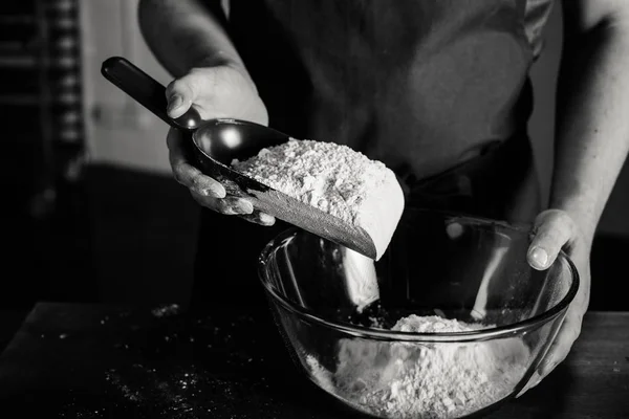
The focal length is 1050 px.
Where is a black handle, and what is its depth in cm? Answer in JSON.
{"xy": [146, 91], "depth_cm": 90.8}
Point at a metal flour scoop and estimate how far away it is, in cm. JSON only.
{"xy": [237, 147], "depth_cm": 93.1}
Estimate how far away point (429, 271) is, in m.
0.933
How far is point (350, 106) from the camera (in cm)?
103.0
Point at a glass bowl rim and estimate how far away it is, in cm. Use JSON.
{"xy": [425, 335], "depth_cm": 73.0}
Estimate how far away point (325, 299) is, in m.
0.924
